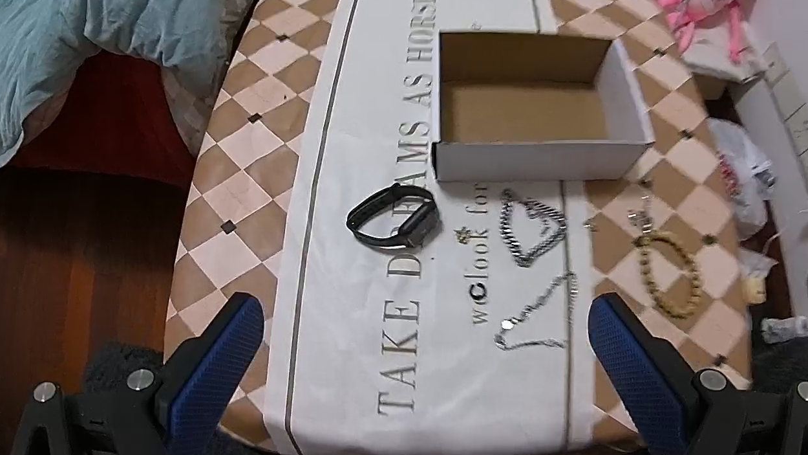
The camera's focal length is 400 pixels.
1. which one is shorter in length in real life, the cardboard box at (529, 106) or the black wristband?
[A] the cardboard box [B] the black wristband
B
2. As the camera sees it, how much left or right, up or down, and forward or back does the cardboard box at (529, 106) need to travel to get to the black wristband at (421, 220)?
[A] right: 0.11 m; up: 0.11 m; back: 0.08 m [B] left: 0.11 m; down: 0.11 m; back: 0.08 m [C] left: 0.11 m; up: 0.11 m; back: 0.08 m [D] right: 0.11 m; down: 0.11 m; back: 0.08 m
B
